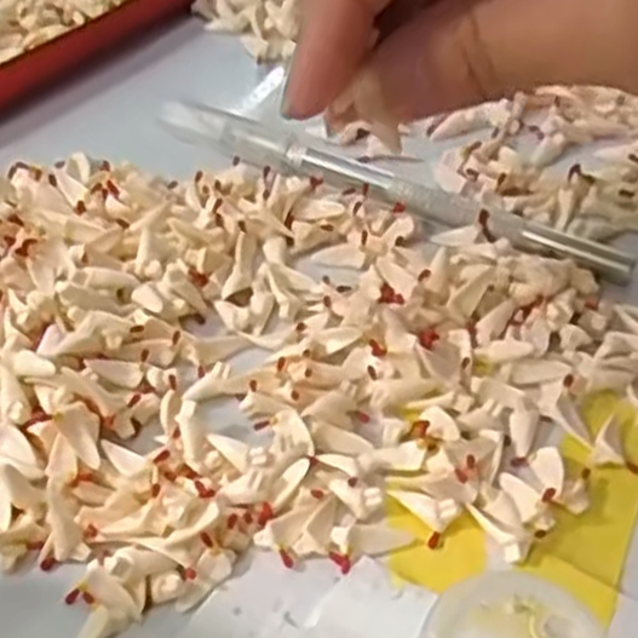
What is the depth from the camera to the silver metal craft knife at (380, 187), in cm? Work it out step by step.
Opposite edges: (161, 109), (634, 265)
True size across the view: about 14.2 cm
Size in the image = sqrt((634 - 161)^2 + (265 - 109)^2) = 498 px
Focal length: about 950 px
Depth = focal length * true size / size in the image = 950 * 14.2 / 498 = 27.1 cm
